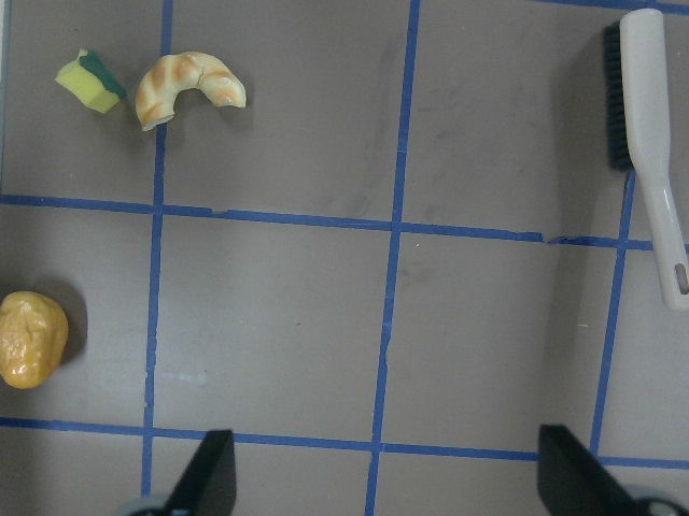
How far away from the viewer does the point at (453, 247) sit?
20.5 inches
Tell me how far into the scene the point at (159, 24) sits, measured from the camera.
19.5 inches
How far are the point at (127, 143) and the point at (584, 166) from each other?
18.5 inches
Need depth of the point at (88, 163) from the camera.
19.9 inches
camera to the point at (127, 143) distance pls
19.9 inches
